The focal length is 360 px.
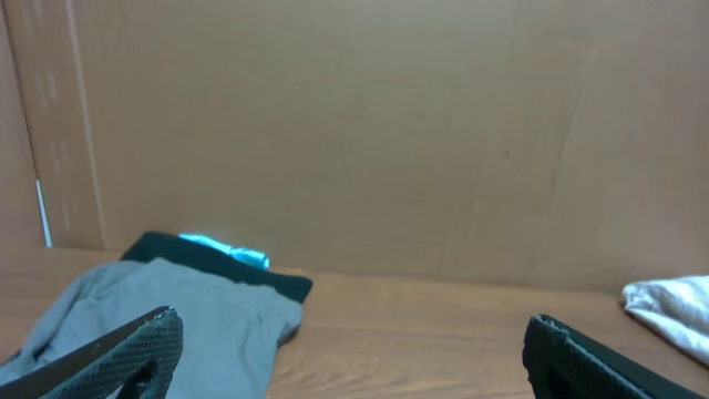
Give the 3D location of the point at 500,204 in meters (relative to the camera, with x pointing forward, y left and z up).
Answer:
(0.643, -0.258, -0.007)

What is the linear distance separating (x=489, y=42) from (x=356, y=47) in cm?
20.3

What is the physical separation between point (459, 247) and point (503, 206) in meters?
0.108

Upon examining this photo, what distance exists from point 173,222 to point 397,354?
0.445m

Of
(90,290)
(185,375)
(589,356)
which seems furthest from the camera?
(90,290)

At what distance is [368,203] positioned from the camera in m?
0.631

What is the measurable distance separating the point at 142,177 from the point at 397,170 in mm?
435

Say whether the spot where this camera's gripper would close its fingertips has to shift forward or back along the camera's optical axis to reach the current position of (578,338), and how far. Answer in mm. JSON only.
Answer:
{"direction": "back", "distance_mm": 19}

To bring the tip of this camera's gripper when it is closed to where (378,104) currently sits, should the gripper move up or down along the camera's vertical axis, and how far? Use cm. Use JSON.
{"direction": "up", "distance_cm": 18.6}

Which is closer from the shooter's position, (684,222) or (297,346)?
(297,346)

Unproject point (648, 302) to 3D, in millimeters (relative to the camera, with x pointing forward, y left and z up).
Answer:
(619, -509, -176)

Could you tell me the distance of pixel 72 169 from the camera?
60.5 centimetres

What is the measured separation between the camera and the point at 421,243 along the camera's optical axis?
2.168 ft

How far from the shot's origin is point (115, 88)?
55.6 centimetres

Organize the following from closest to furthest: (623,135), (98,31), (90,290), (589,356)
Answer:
(589,356)
(90,290)
(98,31)
(623,135)

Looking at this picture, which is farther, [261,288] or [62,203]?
[62,203]

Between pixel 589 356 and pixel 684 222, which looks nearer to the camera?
pixel 589 356

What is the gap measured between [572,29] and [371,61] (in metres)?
0.312

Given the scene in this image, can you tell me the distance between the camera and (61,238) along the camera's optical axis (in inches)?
25.61

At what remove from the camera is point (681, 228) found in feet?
2.228

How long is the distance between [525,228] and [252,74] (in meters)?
0.544

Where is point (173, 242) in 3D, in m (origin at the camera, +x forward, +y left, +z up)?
(0.609, 0.311, -0.071)

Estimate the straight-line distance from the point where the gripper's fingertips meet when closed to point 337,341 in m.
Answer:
0.434

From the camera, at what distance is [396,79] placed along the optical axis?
1.830ft

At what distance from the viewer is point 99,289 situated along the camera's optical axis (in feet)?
1.568

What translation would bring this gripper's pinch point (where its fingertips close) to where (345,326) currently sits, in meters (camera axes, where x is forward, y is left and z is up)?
(0.437, 0.016, -0.152)

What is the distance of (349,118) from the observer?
1.891 ft
